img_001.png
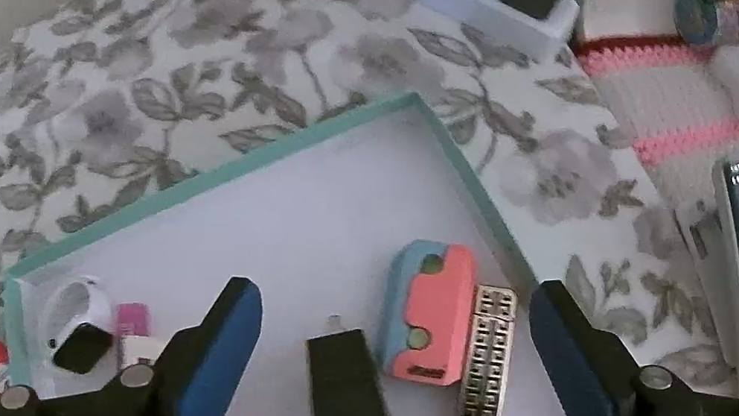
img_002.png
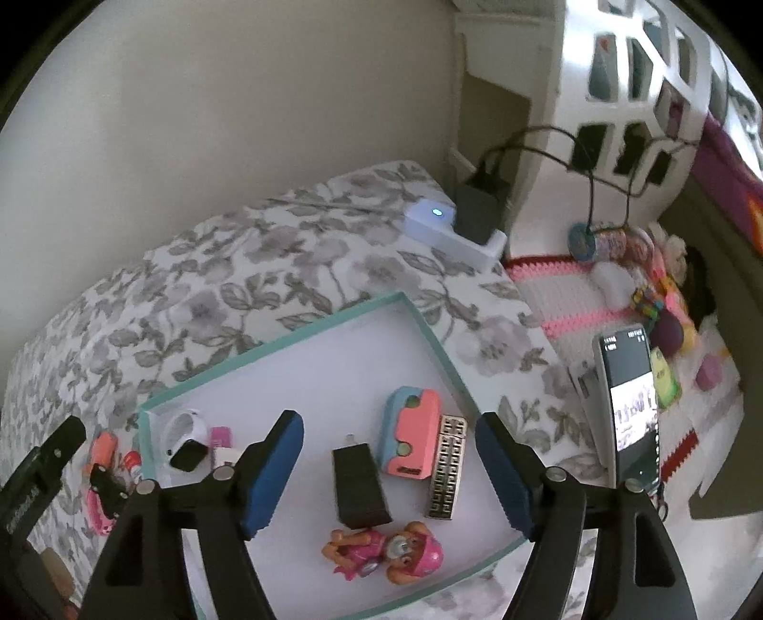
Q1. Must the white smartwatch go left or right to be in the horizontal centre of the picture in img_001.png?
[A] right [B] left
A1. A

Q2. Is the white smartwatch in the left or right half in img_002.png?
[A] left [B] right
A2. A

